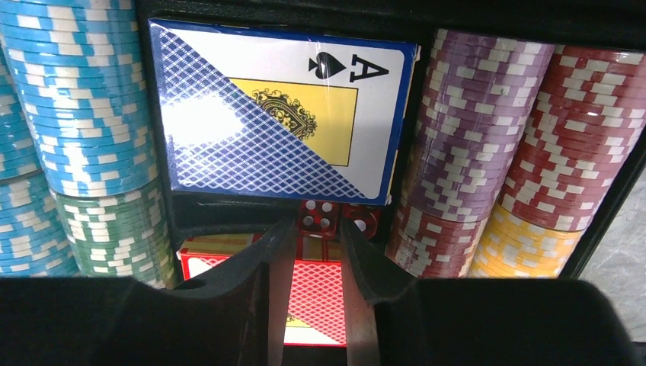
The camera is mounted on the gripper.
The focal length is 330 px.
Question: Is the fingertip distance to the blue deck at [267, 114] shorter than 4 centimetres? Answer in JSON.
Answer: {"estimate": false}

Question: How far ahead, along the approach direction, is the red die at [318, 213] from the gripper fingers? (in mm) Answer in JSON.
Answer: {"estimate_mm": 5}

